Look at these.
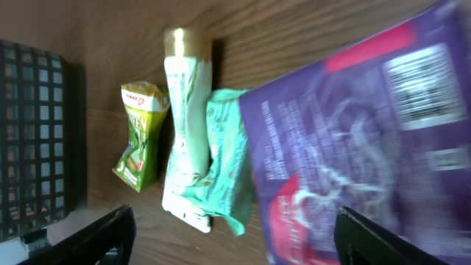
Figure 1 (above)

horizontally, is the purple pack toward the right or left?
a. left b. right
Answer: b
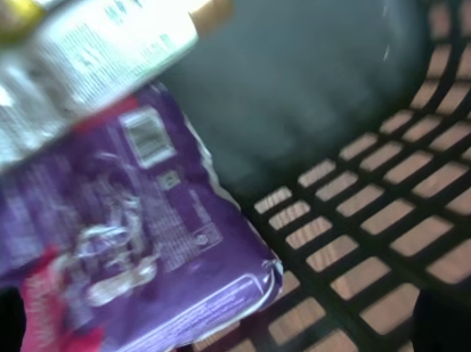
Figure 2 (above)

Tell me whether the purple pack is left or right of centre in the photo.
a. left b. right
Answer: a
